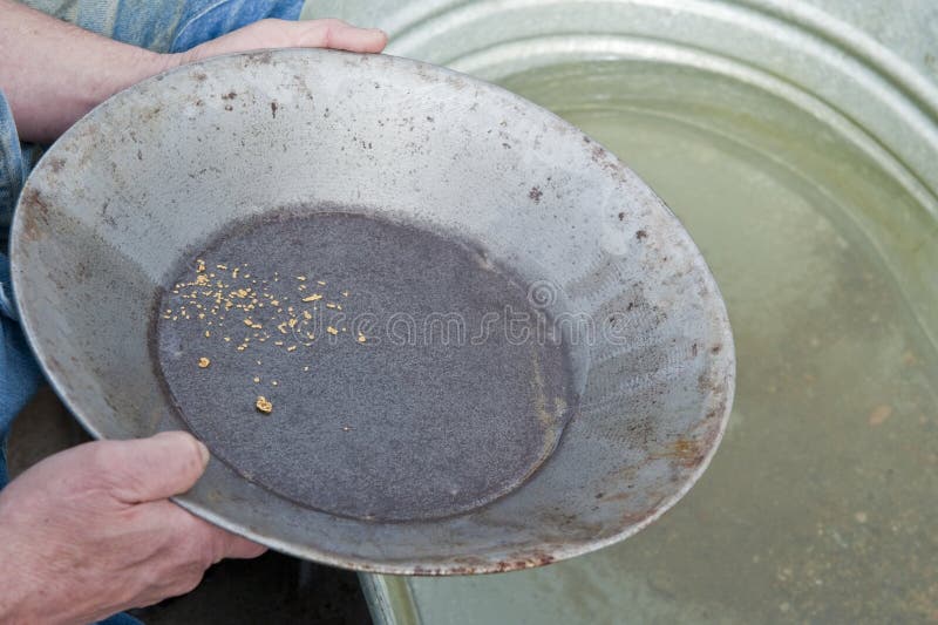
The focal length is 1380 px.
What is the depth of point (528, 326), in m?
0.71
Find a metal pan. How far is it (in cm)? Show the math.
Location: (375, 308)
Endpoints: (24, 197), (721, 420)
Size in pixels = √((721 - 24)² + (420 - 197)²) = 732 px
Physical size ≈ 36.0 cm
Depth = focal length · physical size / size in pixels = 1380 · 36.0 / 732 = 67.9 cm
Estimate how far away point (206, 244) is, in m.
0.70
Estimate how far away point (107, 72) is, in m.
0.75
